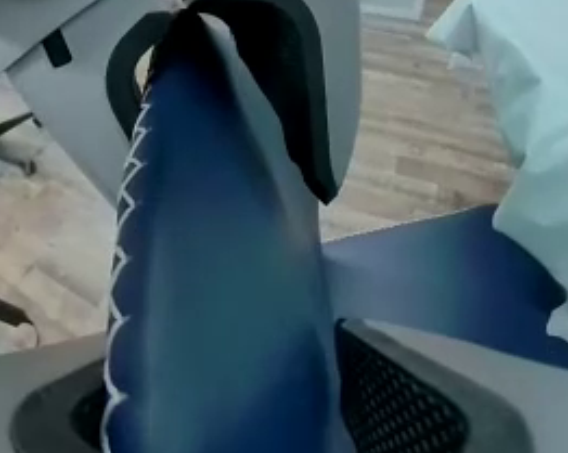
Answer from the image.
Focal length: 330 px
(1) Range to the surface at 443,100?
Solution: Approx. 134.9 centimeters
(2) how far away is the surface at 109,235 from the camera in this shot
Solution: Approx. 103.3 centimeters
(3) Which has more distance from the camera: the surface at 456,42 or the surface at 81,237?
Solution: The surface at 81,237
